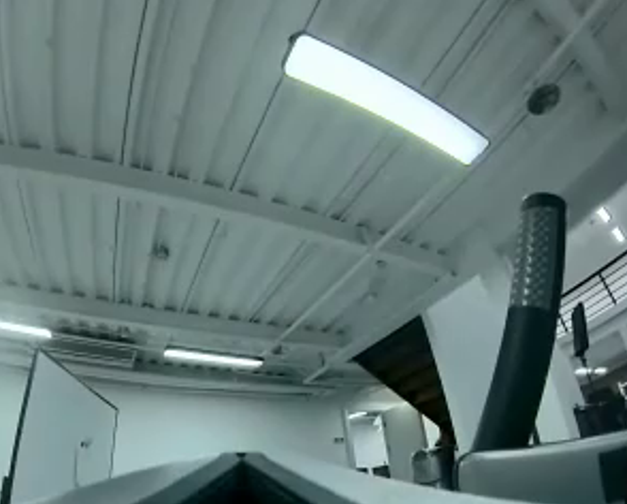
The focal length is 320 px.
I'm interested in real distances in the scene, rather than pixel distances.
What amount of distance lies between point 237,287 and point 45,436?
207.7cm

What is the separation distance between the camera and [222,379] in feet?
13.486

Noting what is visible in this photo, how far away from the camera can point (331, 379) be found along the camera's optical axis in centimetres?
463.4

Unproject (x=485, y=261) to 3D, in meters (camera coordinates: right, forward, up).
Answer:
(1.439, 2.664, -0.057)

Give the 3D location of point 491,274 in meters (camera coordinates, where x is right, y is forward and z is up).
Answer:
(1.464, 2.592, -0.156)

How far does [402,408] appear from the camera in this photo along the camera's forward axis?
16.038 feet

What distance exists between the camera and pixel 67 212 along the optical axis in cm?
184.2

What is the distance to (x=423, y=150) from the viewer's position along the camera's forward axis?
6.844ft

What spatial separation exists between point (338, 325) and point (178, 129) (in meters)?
2.877

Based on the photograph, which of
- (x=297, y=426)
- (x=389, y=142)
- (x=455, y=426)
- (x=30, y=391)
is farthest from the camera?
(x=297, y=426)

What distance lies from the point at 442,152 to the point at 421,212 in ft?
1.756

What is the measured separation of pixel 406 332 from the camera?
11.930 feet

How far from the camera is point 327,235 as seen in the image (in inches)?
89.21

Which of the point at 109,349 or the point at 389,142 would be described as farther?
the point at 109,349

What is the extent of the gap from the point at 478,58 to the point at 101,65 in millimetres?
1953

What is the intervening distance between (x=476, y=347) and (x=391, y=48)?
8.249ft

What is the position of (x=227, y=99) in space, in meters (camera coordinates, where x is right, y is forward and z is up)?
(-0.422, 1.592, 0.814)

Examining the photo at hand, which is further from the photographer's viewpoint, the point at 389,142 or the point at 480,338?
the point at 480,338

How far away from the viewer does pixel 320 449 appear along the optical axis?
4.374m

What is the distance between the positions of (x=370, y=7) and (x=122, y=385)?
4.488 meters

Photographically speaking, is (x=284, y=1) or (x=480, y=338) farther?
(x=480, y=338)

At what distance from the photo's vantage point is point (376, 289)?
129.38 inches

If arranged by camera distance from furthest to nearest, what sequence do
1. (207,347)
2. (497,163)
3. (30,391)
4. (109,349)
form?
(207,347), (109,349), (497,163), (30,391)
